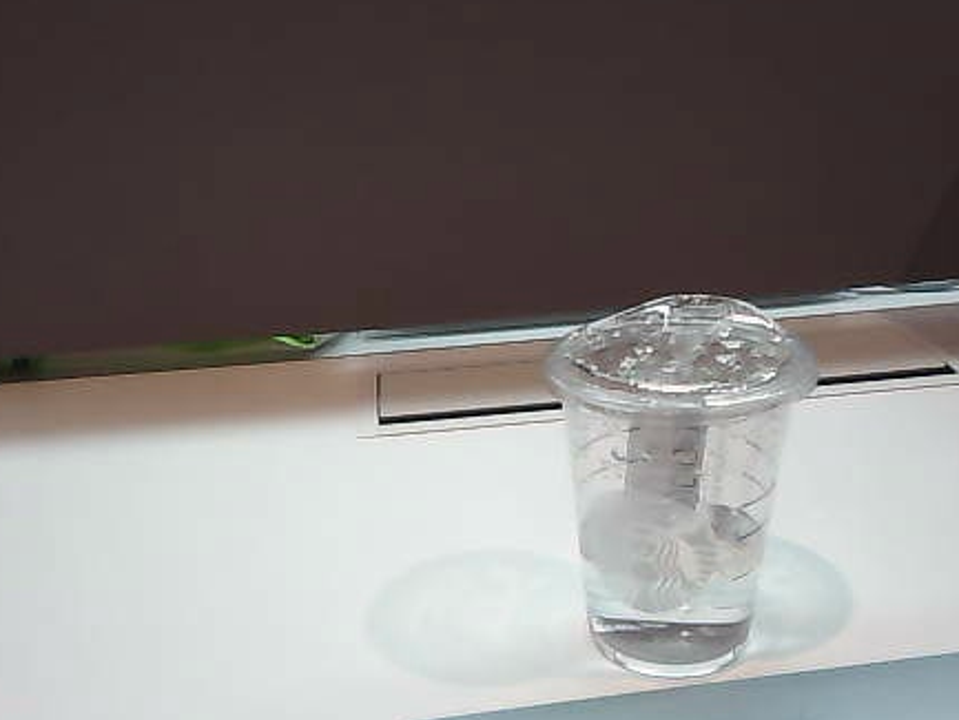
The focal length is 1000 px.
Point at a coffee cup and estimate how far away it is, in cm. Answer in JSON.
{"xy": [678, 488], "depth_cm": 34.1}
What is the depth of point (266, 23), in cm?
62.5
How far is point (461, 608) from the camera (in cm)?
43.5
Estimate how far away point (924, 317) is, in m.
0.747
